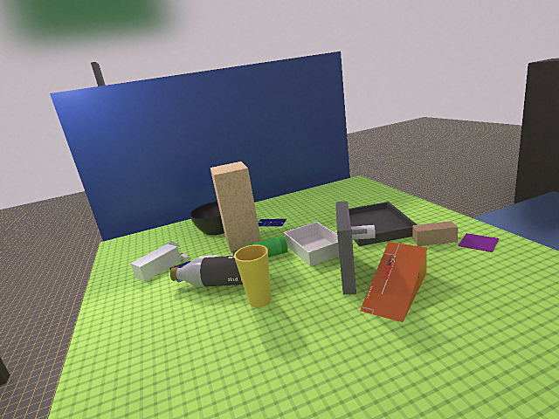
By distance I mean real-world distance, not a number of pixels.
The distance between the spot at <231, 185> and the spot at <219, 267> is 0.22 m.
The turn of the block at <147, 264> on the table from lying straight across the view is 52 degrees.
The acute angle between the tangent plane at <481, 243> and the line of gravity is 90 degrees.
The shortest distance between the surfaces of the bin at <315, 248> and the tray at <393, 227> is 0.04 m.
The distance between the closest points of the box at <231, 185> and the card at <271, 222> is 0.04 m.
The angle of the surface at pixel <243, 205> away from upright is 0 degrees.
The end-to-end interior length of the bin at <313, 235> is 0.13 m.
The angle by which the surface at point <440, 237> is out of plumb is 0 degrees.
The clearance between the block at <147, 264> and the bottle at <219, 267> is 0.09 m.
